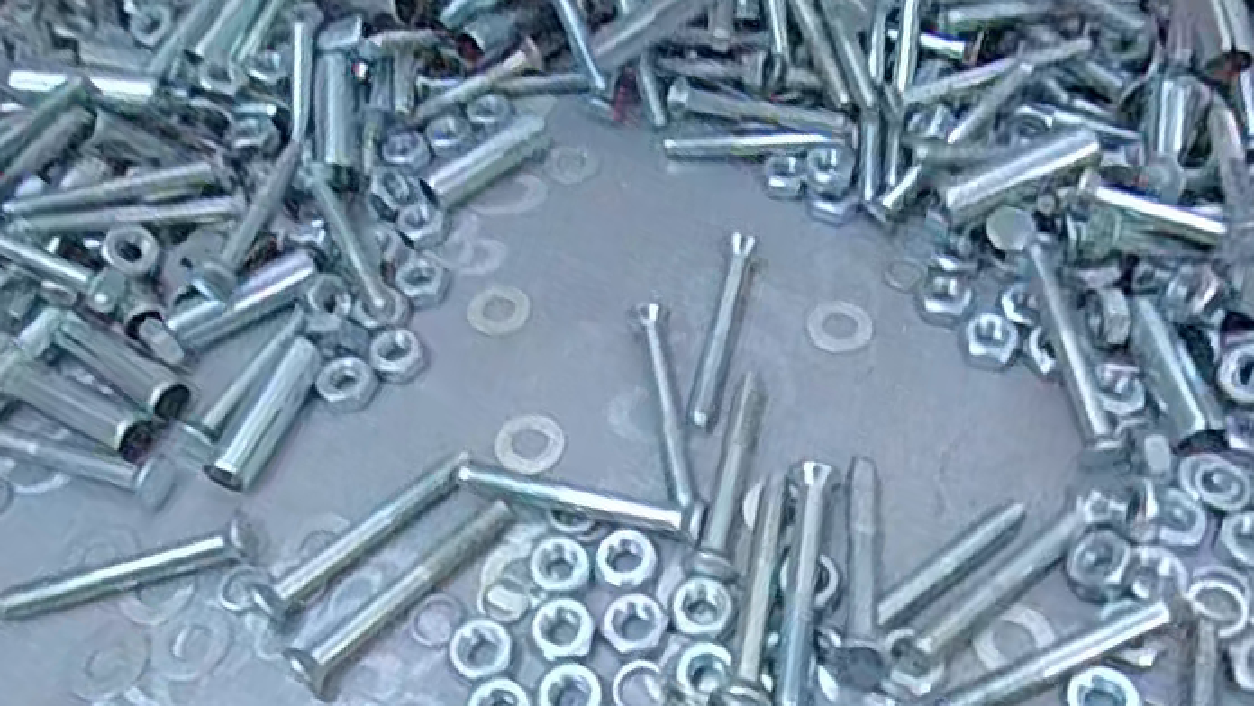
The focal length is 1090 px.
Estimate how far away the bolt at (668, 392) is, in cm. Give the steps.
Endpoints: (647, 302), (684, 508)
Real span ≈ 4.9 cm
Span in pixels = √((684 − 647)² + (508 − 302)²) = 209 px
Depth = focal length × real span ÷ span in pixels = 1090 × 4.9 ÷ 209 = 25.6 cm
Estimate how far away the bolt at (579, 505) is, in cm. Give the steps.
Endpoints: (455, 476), (700, 525)
Real span ≈ 5.5 cm
Span in pixels = √((700 − 455)² + (525 − 476)²) = 250 px
Depth = focal length × real span ÷ span in pixels = 1090 × 5.5 ÷ 250 = 24.0 cm
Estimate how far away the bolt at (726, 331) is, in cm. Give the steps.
Endpoints: (745, 233), (698, 428)
Real span ≈ 4.9 cm
Span in pixels = √((745 − 698)² + (428 − 233)²) = 201 px
Depth = focal length × real span ÷ span in pixels = 1090 × 4.9 ÷ 201 = 26.6 cm
